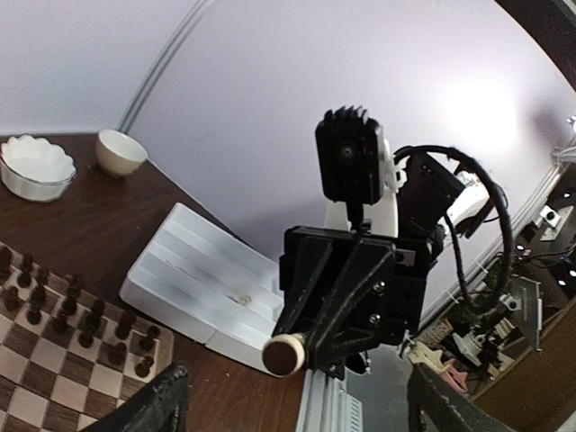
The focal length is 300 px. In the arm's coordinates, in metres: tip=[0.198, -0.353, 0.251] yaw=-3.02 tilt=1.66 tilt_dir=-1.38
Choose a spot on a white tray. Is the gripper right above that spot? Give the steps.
White tray: pixel (184, 279)
Spot straight below the gripper: below the picture
Gap right in the picture: about -0.062 m
Gap up in the picture: about 0.304 m
Picture right, in the arm's axes = (cos(yaw), sin(yaw)) = (cos(-3.02), sin(-3.02)) = (-0.993, -0.121)
Picture up, in the arm's axes = (-sin(yaw), cos(yaw)) = (0.121, -0.993)
Move = gap right * picture right + gap up * picture up = -0.062 * (-0.993, -0.121) + 0.304 * (0.121, -0.993) = (0.098, -0.294) m
New position = tip + move = (0.198, -0.353) + (0.098, -0.294) = (0.296, -0.647) m
Length of the move = sqrt(0.098^2 + (-0.294)^2) = 0.310 m
Lined up (within 0.02 m)? 0.310 >= 0.02, so no
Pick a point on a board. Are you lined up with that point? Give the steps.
Board: pixel (60, 386)
Spot straight below the gripper: below the picture
Gap right in the picture: about -0.101 m
Gap up in the picture: about 0.058 m
Picture right, in the arm's axes = (cos(yaw), sin(yaw)) = (cos(-3.02), sin(-3.02)) = (-0.993, -0.121)
Picture up, in the arm's axes = (-sin(yaw), cos(yaw)) = (0.121, -0.993)
Move = gap right * picture right + gap up * picture up = -0.101 * (-0.993, -0.121) + 0.058 * (0.121, -0.993) = (0.107, -0.045) m
New position = tip + move = (0.198, -0.353) + (0.107, -0.045) = (0.305, -0.398) m
Length of the move = sqrt(0.107^2 + (-0.045)^2) = 0.116 m
Lined up (within 0.02 m)? 0.116 >= 0.02, so no
